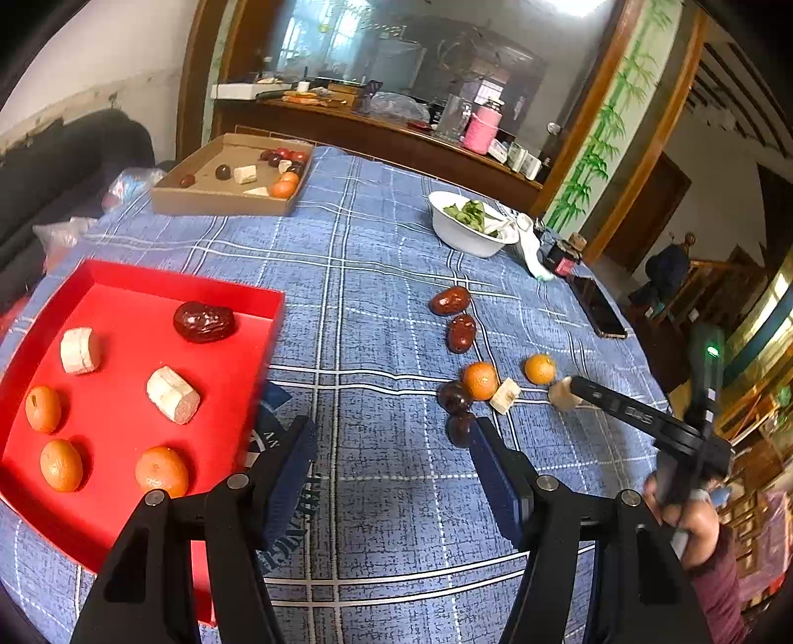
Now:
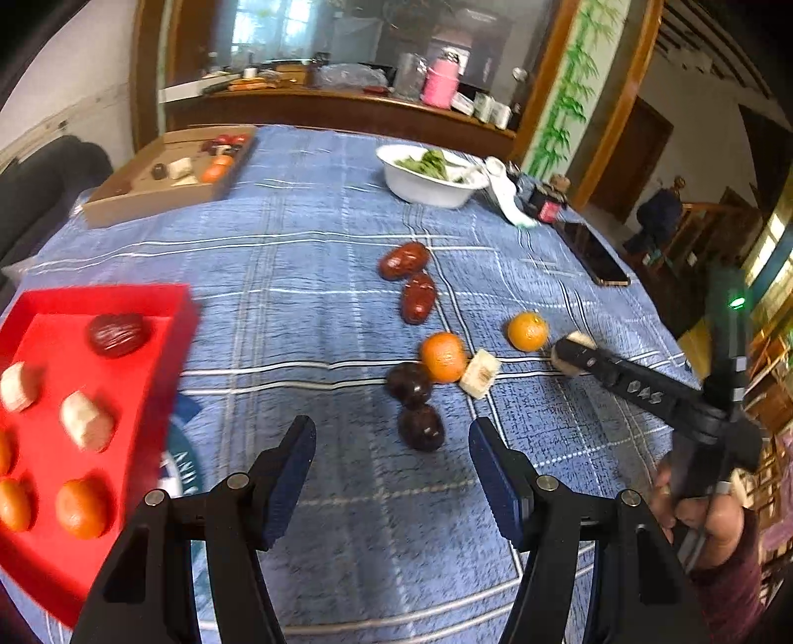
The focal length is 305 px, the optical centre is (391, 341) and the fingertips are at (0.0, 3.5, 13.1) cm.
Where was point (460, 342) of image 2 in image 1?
[494, 370]
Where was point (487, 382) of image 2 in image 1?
[510, 403]
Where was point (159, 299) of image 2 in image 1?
[254, 301]
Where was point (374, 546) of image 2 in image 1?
[426, 514]
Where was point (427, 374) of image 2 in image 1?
[469, 391]
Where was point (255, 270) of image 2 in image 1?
[330, 289]
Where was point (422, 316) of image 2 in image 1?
[465, 347]
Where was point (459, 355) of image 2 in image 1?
[493, 380]
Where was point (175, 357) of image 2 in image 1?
[267, 353]
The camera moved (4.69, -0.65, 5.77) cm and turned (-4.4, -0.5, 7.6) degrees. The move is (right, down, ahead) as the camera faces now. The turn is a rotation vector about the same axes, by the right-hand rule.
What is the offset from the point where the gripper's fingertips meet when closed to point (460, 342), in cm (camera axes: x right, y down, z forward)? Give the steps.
Match in image 1: (494, 370)
Lens distortion: too large to triangulate
Depth: about 18.8 cm
Right of the camera = (x - centre x) * depth / focal length = (460 - 391) * 18.8 / 305 = 4.3 cm
Down from the camera = (y - centre y) * depth / focal length = (342 - 341) * 18.8 / 305 = 0.1 cm
From the fingertips = (right, down, depth) - fingertips = (4.3, 0.1, 18.8) - (0.0, 3.5, 13.1) = (4.3, -3.4, 5.7) cm
Between the fingers? no
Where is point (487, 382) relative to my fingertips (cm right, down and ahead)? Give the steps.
Match in image 1: (510, 403)
Lens distortion: too large to triangulate
Depth: about 18.3 cm
Right of the camera: about 6.0 cm
Down from the camera: about 2.6 cm
From the fingertips = (right, down, depth) - fingertips = (6.0, 2.6, 18.3) - (0.0, 3.5, 13.1) = (6.0, -0.9, 5.2) cm
Between the fingers? no
